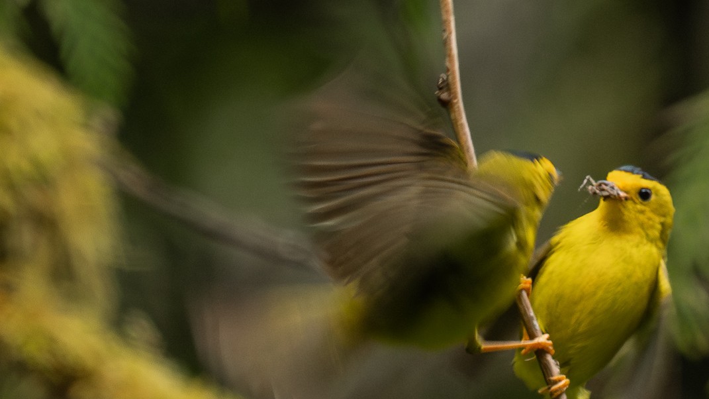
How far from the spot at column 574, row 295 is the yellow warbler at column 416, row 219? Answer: 12.6 centimeters
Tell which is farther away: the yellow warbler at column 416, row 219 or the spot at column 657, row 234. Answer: The spot at column 657, row 234
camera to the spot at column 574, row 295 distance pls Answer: 39.1 centimeters
